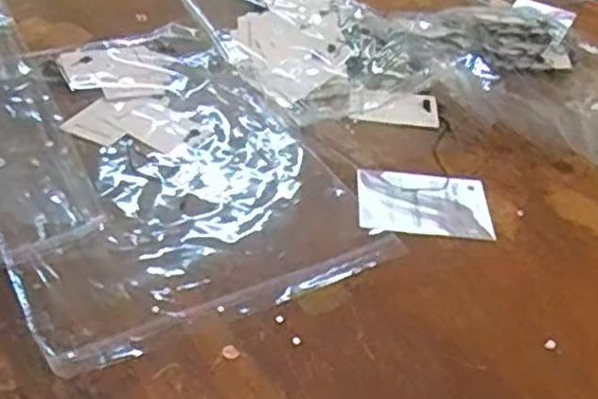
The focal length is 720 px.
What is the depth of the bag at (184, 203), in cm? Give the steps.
Endpoints: (26, 324), (352, 193)
True span ≈ 27.5 cm
Apparent span = √((352 − 26)² + (324 − 193)²) = 351 px
Distance = focal length × true span / apparent span = 720 × 27.5 / 351 = 56.4 cm
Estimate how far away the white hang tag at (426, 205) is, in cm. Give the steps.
Endpoints: (357, 201), (489, 210)
True span ≈ 10.2 cm
Apparent span = √((489 − 357)² + (210 − 201)²) = 132 px
Distance = focal length × true span / apparent span = 720 × 10.2 / 132 = 55.6 cm
